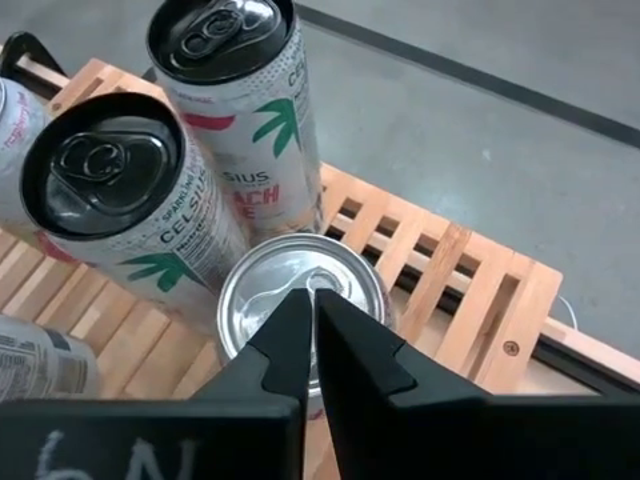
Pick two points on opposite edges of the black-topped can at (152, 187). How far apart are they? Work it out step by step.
Physical size ≈ 5.2 cm
Edge pixels: (102, 271), (186, 133)
Size in pixels = √((186 − 102)² + (271 − 133)²) = 162 px
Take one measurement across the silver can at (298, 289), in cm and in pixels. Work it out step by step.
Physical size ≈ 5.2 cm
Edge pixels: (219, 306), (376, 274)
Size in pixels = √((376 − 219)² + (306 − 274)²) = 160 px
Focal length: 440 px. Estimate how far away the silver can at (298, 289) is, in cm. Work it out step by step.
Distance from the camera = focal length × physical size ÷ size in pixels = 440 × 5.2 ÷ 160 = 14.3 cm
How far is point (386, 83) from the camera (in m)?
1.579
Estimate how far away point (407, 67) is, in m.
1.597
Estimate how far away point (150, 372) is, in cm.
26.1
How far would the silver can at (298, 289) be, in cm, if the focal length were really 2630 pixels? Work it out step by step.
Distance from the camera = focal length × physical size ÷ size in pixels = 2630 × 5.2 ÷ 160 = 85.5 cm
